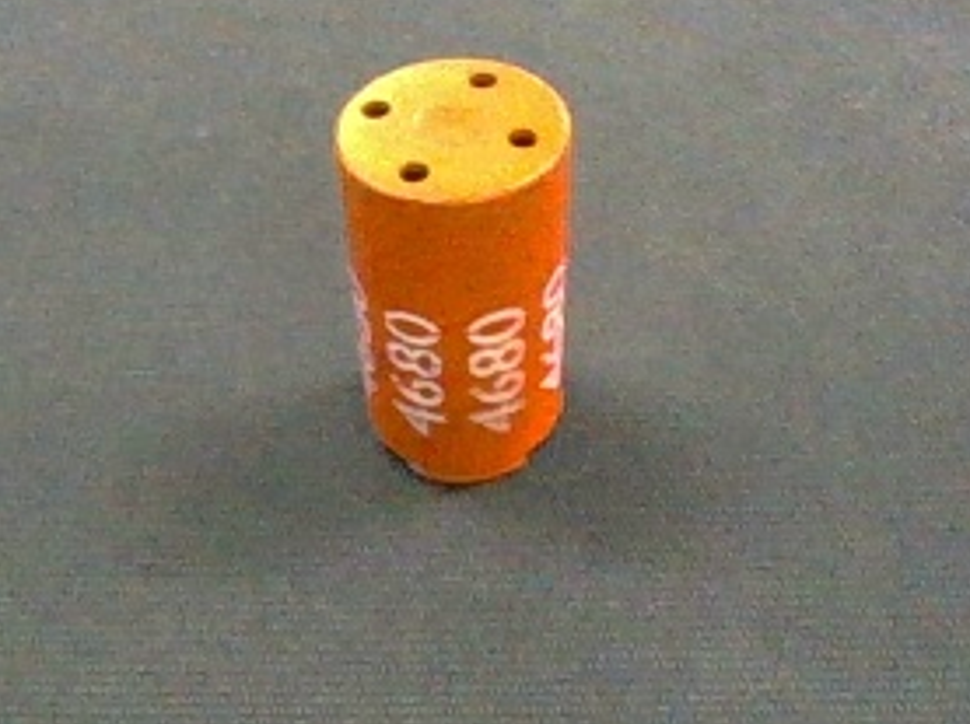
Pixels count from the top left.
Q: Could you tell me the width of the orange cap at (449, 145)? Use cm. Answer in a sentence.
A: A gripper closing on the orange cap at (449, 145) needs an opening of about 4.1cm.
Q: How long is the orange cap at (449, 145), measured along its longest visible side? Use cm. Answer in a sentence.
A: At full length, the orange cap at (449, 145) measures close to 8.5cm.
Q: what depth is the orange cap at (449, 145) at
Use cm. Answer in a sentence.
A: From the lens, the orange cap at (449, 145) is about 25.2cm away.
